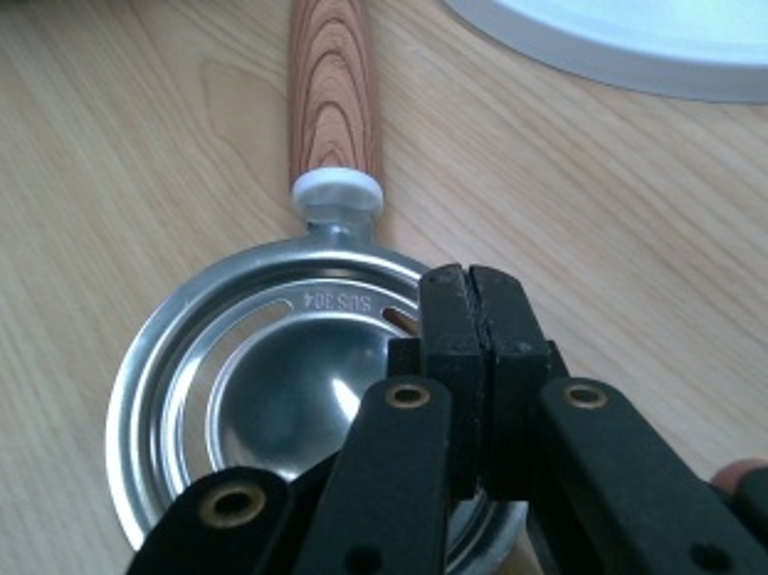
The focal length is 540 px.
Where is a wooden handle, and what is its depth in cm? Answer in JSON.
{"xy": [334, 136], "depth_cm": 12.6}
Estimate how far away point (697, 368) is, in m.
0.110
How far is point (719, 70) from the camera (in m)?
0.138
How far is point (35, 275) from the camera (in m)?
0.131
